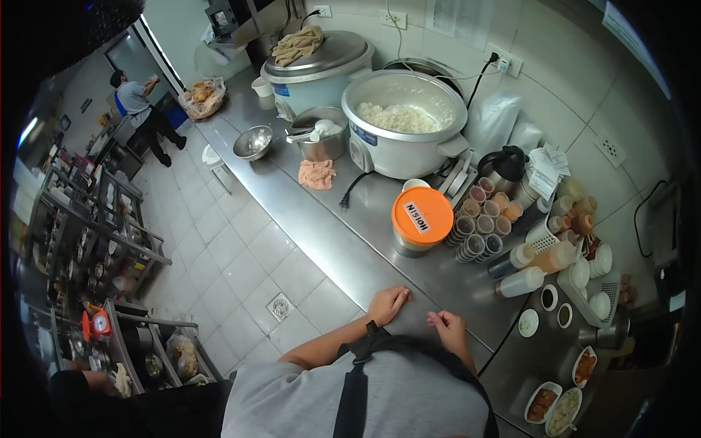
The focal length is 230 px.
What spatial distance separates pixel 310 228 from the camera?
680mm

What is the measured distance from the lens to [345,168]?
757mm

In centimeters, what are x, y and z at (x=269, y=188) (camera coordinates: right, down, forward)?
(-30.3, -14.7, 77.3)

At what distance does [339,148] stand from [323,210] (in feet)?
0.768

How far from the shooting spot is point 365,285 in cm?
59.7

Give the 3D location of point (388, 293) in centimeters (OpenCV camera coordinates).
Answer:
(8.7, 15.6, 52.2)

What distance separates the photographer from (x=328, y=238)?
65.7 cm

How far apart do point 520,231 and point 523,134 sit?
31.9 centimetres

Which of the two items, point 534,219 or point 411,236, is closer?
point 411,236

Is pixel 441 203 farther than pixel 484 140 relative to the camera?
No

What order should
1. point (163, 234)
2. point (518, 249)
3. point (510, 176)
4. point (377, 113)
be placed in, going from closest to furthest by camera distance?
point (518, 249)
point (510, 176)
point (377, 113)
point (163, 234)

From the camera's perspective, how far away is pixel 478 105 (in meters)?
0.561

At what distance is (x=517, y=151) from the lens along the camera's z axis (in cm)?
46.5

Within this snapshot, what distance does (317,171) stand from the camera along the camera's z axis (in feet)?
2.377

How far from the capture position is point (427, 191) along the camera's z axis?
51.0 cm

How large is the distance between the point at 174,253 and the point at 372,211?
1.866 m

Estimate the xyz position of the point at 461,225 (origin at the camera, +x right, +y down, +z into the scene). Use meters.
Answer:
(0.275, -0.010, 0.517)

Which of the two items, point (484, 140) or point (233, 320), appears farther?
point (233, 320)

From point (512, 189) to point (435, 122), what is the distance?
0.346 m

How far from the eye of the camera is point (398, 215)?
50.4 centimetres

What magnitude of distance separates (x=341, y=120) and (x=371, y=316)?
0.623 metres

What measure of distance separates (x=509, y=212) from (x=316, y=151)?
65.1 centimetres

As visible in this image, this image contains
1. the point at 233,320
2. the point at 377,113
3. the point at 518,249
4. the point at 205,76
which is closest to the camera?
the point at 518,249
